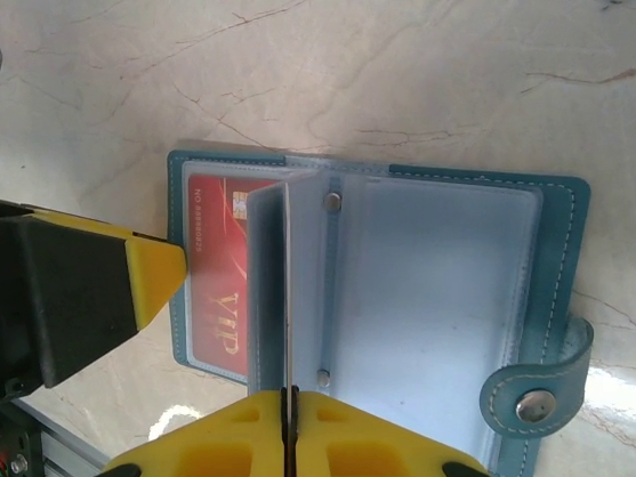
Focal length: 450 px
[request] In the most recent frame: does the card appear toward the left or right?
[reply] Left.
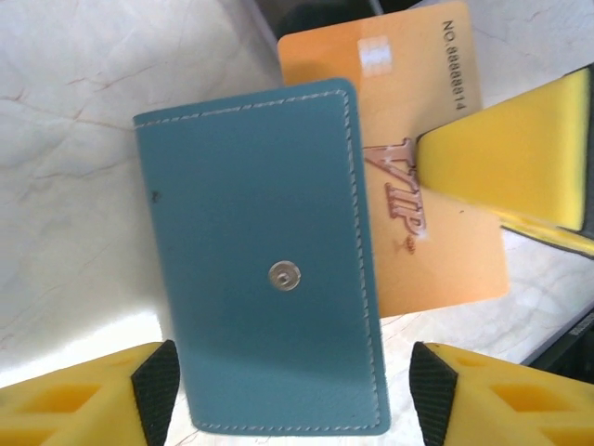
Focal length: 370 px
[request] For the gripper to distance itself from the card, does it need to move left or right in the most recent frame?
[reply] Left.
